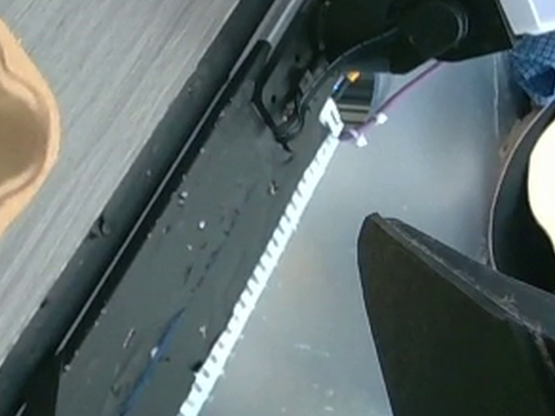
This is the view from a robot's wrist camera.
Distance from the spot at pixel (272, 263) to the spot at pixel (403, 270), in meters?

0.44 meters

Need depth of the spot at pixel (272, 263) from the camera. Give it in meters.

0.57 meters

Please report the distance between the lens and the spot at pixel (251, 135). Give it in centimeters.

52 centimeters

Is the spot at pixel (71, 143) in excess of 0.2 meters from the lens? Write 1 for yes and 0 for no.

1

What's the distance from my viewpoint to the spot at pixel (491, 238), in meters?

0.94 meters

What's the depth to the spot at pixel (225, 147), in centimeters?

50 centimeters

